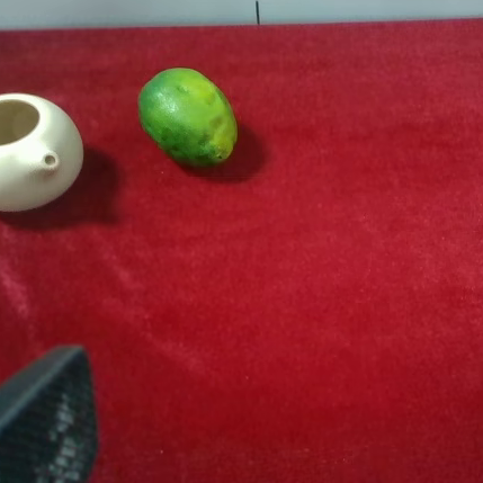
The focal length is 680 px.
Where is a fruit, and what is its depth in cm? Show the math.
Position in the image: (186, 116)
Endpoints: (153, 76), (225, 159)
Size in pixels = sqrt((225 - 153)**2 + (159 - 76)**2) = 110 px
Real size ~ 8.0 cm
Depth = focal length * real size / size in pixels = 680 * 8.0 / 110 = 49.5 cm
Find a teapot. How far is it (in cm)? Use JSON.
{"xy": [19, 152], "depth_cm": 45.1}
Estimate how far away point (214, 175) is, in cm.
52.6
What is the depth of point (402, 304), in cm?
45.6
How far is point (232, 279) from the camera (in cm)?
46.3
